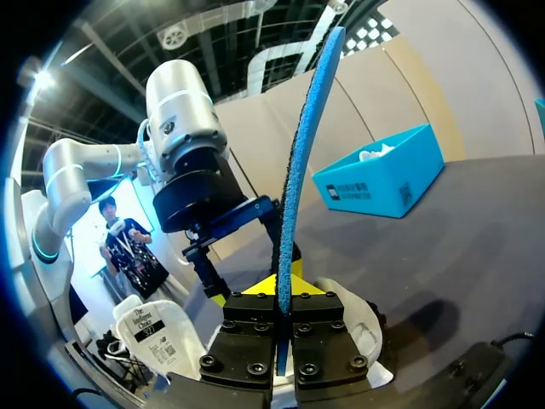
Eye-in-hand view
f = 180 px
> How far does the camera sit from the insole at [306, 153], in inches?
2.9 inches
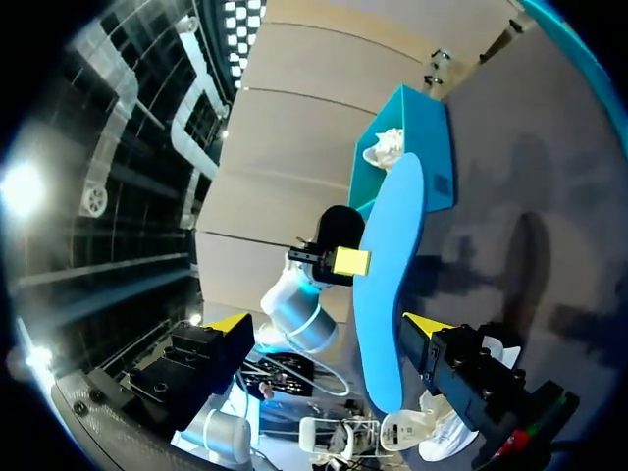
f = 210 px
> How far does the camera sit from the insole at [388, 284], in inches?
5.8 inches
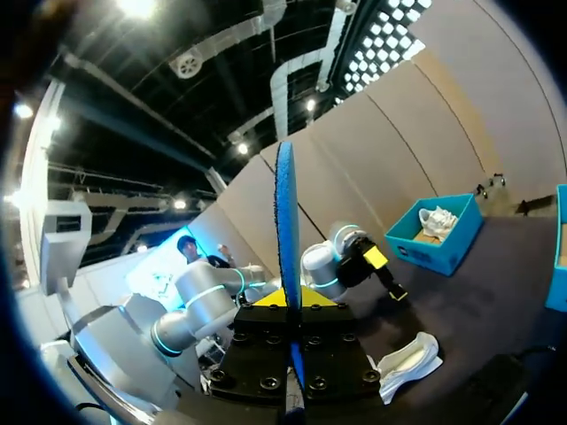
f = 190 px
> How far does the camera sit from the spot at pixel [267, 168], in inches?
68.6 inches
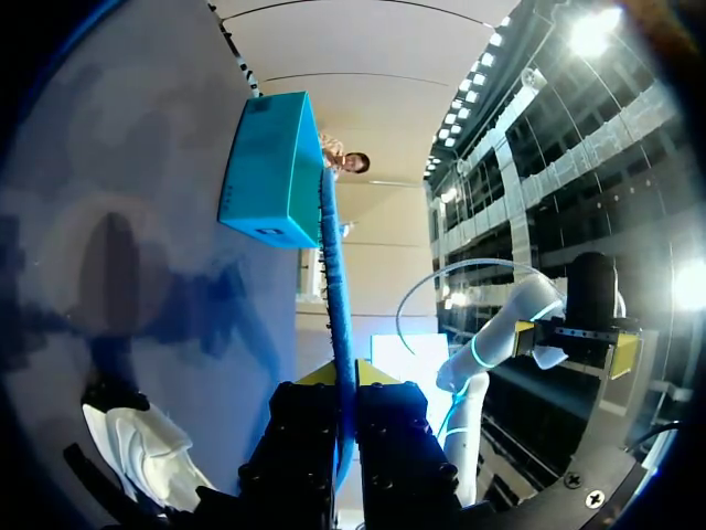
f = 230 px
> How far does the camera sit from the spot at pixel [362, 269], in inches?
98.1 inches
